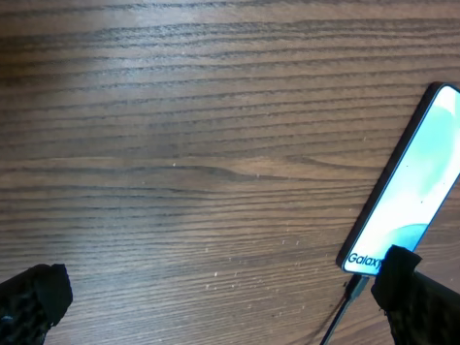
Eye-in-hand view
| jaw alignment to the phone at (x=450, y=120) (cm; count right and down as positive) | (17.6, -0.5) |
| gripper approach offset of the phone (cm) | 15.2 |
